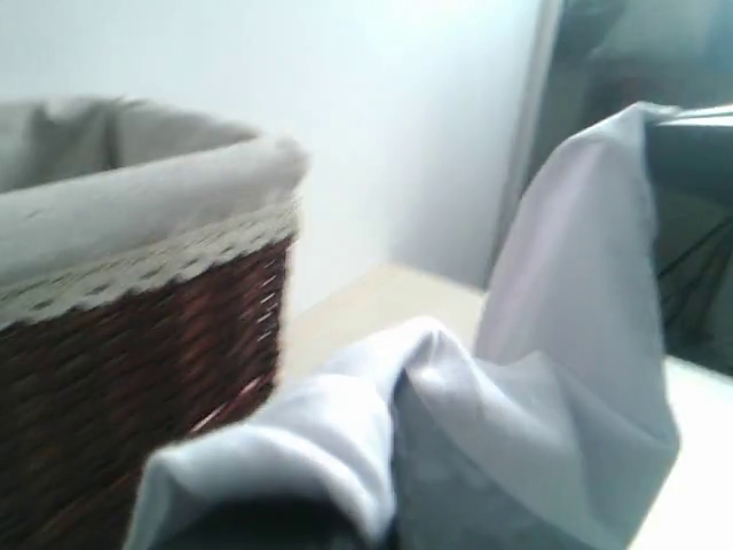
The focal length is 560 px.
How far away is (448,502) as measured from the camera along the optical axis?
0.07 metres

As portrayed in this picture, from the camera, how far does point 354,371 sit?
107 millimetres

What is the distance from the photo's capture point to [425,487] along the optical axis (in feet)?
0.23

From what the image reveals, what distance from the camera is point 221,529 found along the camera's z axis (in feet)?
0.20

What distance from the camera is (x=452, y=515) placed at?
0.07 metres

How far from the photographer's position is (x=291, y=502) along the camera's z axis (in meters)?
0.07
